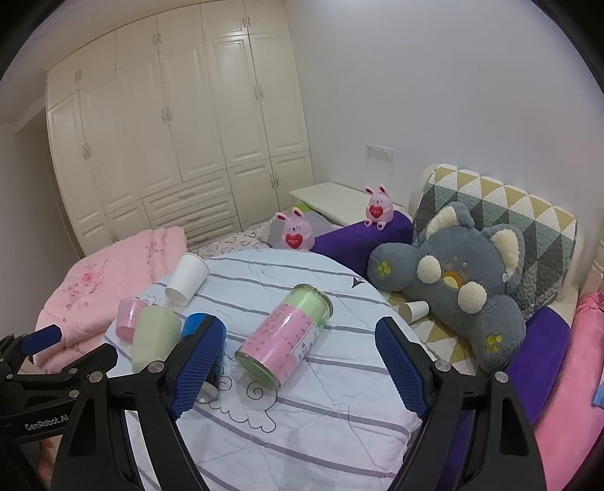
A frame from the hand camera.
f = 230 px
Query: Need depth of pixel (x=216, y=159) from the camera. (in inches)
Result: approximately 69.6 in
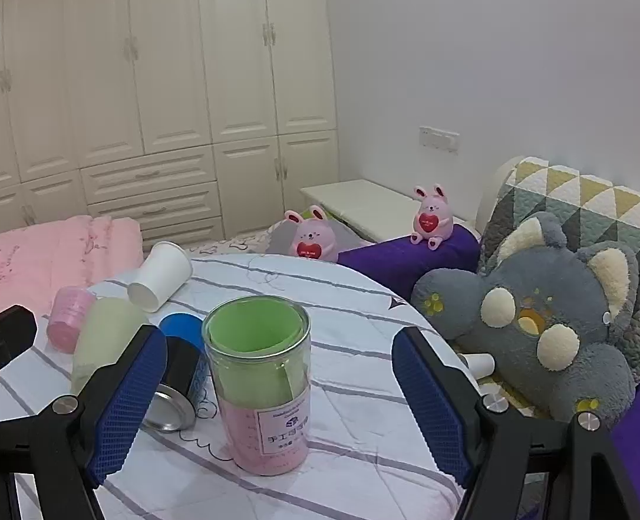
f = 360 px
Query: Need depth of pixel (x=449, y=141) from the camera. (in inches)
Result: approximately 53.7 in
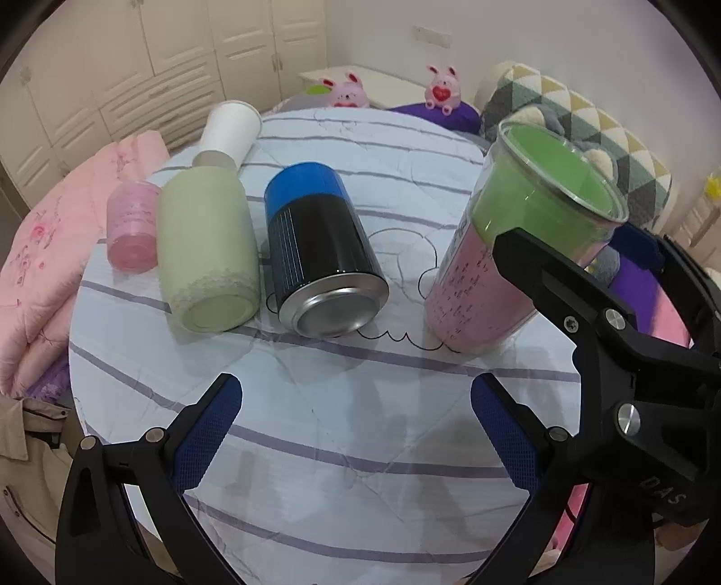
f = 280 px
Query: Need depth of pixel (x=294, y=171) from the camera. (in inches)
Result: approximately 7.1 in
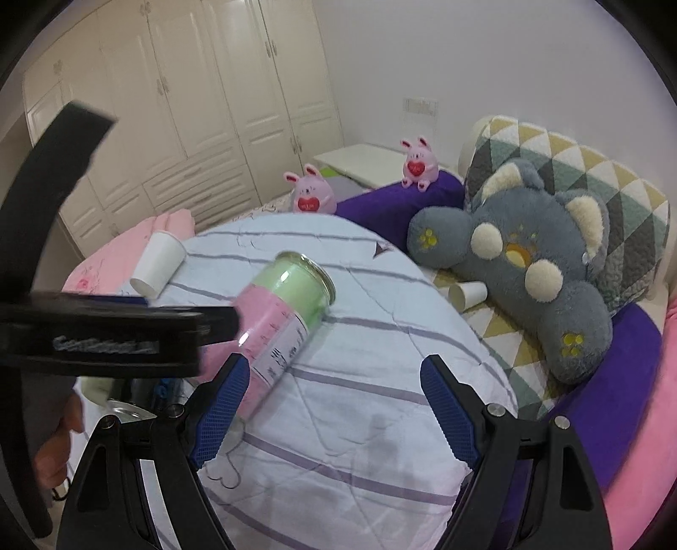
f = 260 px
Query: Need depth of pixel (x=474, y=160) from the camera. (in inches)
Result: approximately 26.3 in
